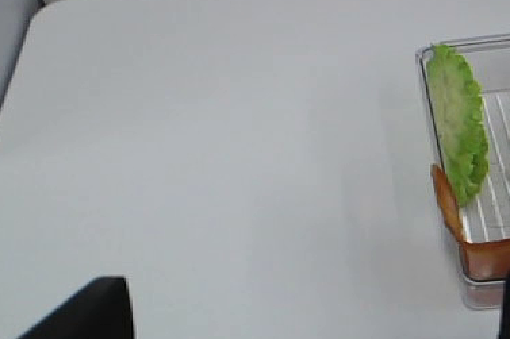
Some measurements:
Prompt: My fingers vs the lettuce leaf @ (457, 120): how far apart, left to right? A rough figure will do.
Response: right by 10 cm

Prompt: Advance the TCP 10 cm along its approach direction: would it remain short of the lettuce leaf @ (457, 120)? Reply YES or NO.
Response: YES

